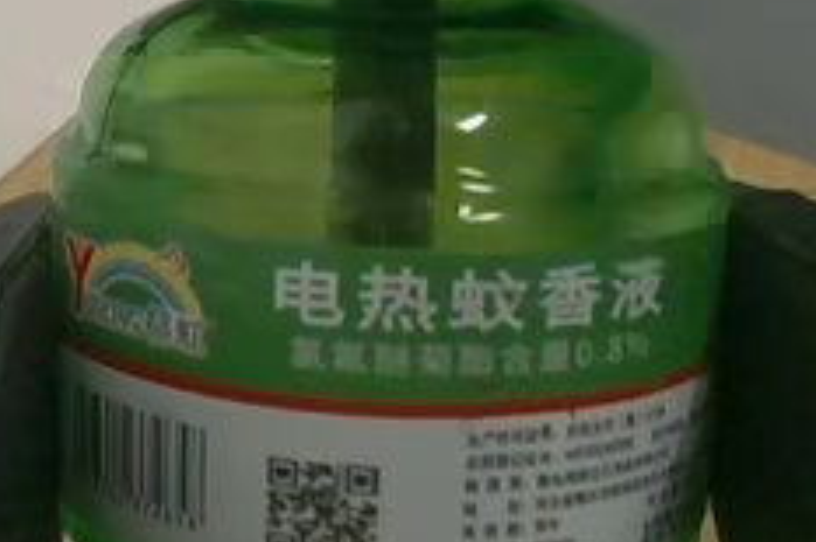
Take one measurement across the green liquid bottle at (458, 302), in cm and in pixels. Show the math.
Real size ~ 3.8 cm
Edge pixels: (73, 295), (713, 307)
Size in pixels = sqrt((713 - 73)**2 + (307 - 295)**2) = 640 px
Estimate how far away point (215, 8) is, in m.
0.082
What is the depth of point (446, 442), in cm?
7.3
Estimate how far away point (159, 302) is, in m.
0.077
